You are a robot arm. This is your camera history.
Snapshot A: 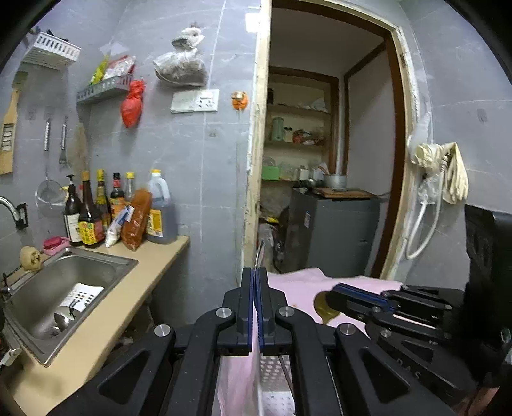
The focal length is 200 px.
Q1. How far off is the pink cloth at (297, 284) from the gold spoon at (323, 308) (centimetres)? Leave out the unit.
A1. 29.8

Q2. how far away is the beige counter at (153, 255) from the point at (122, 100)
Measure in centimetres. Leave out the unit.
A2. 64.4

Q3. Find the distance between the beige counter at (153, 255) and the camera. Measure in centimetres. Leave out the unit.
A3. 54.4

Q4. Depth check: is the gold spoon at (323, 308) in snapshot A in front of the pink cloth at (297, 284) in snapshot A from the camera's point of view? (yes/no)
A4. Yes.

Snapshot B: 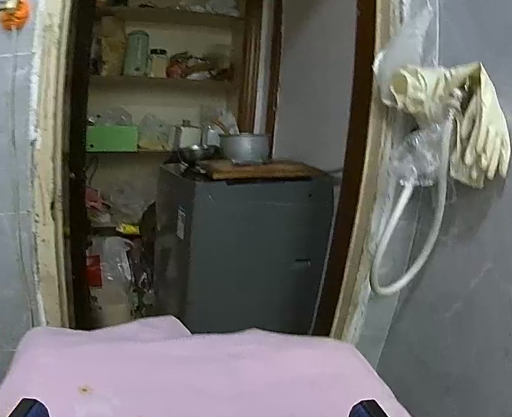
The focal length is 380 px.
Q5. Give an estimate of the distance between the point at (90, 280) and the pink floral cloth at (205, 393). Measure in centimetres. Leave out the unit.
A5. 130.3

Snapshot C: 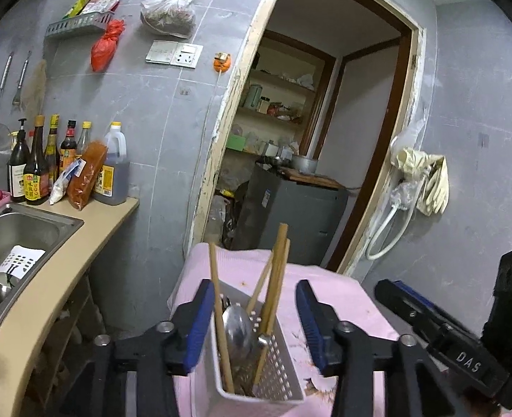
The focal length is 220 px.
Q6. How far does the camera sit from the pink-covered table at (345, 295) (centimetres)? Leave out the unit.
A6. 50.3

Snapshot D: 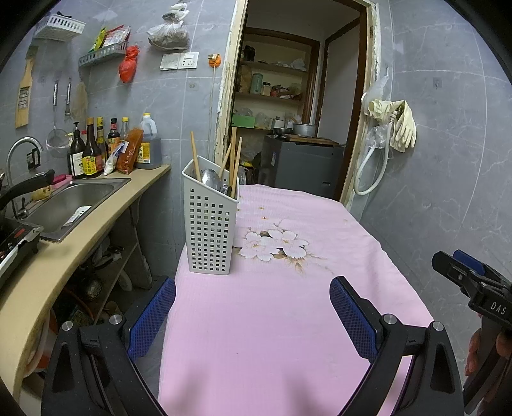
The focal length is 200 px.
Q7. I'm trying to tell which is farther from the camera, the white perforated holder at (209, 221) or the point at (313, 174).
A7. point at (313, 174)

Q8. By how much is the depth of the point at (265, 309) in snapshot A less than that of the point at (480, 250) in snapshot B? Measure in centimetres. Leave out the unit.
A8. 62.1

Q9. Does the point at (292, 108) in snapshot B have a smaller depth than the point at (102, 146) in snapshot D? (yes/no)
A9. No.

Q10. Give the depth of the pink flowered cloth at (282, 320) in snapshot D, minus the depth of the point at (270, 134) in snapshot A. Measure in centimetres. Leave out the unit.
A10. -157.6

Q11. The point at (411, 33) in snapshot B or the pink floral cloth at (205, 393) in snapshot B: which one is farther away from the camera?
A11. point at (411, 33) in snapshot B

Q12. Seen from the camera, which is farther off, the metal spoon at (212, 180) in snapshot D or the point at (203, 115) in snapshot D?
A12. point at (203, 115) in snapshot D

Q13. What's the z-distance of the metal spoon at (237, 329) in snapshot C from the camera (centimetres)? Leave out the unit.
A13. 17.6

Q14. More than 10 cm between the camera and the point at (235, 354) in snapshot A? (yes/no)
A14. No.

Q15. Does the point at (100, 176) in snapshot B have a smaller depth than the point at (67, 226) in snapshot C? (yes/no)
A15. No.

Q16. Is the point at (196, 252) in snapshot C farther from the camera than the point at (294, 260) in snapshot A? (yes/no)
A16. No.

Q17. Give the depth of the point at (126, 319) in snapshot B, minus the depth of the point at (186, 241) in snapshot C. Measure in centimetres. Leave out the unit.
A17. 83.7

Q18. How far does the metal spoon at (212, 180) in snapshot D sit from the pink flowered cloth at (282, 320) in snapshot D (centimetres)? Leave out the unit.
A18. 25.0

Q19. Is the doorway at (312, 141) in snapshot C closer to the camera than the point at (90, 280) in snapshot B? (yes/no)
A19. No.

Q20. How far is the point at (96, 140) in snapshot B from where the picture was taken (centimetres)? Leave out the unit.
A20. 167.9

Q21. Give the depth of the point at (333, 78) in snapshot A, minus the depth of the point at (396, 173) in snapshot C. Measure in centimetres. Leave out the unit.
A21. 72.1

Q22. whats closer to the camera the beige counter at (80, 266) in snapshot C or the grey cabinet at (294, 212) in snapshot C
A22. beige counter

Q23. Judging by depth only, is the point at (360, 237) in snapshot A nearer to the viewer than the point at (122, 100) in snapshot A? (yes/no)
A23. No.

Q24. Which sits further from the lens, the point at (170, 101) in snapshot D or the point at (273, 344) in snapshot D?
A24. point at (170, 101) in snapshot D

